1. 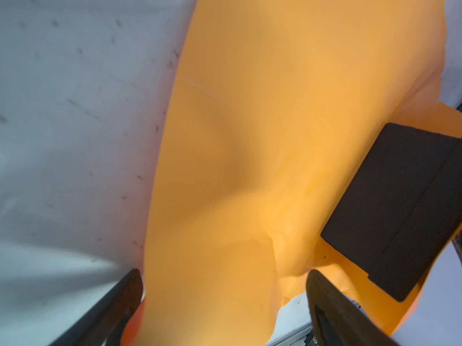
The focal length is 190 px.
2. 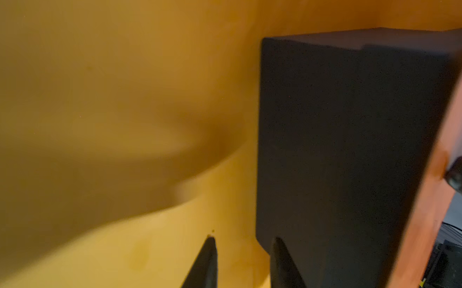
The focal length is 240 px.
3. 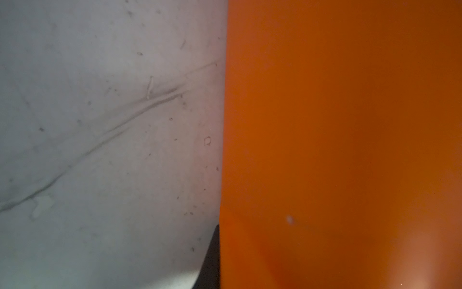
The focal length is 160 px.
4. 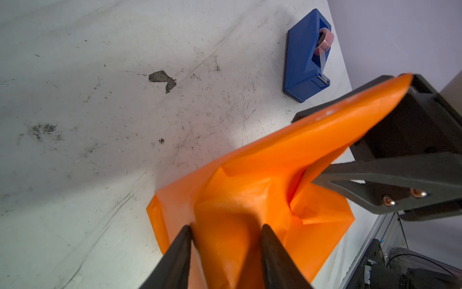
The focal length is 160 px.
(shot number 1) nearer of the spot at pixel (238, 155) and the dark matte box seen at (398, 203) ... The spot at pixel (238, 155).
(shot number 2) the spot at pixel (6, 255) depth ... 86 mm.
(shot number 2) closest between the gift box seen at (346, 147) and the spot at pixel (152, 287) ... The gift box seen at (346, 147).
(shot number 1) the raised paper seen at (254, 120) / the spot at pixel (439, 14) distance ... 189 mm.
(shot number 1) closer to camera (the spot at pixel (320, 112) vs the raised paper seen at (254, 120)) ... The raised paper seen at (254, 120).
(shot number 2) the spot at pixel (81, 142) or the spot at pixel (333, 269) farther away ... The spot at pixel (333, 269).
